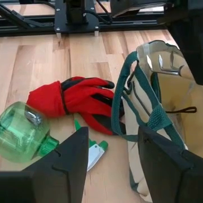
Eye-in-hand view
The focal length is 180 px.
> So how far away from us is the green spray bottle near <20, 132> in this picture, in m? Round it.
0.26 m
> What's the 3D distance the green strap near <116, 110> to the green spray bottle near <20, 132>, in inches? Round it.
6 in
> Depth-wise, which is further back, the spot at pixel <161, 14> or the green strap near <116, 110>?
The spot at pixel <161, 14>
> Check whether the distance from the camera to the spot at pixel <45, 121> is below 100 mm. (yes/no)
No
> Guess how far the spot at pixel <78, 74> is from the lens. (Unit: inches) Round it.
17 in
